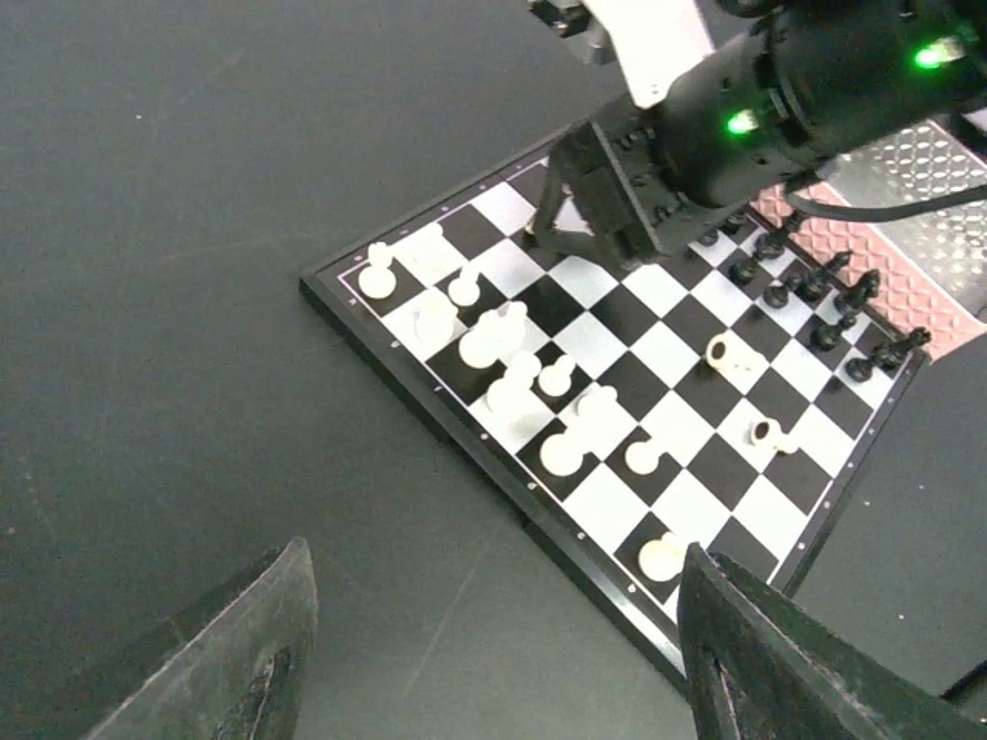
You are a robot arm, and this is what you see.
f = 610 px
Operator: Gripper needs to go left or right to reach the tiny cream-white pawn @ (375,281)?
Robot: left
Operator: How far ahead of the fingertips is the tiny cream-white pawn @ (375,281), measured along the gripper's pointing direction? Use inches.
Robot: roughly 8.6 inches
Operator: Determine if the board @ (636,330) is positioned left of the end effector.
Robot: no
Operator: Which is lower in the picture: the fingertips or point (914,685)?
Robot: point (914,685)
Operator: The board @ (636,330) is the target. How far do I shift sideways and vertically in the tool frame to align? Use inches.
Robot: right: 2.9 inches; down: 2.1 inches
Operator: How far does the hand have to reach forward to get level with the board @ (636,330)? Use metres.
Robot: roughly 0.244 metres
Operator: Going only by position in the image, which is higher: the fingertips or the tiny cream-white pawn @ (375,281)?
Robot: the tiny cream-white pawn @ (375,281)
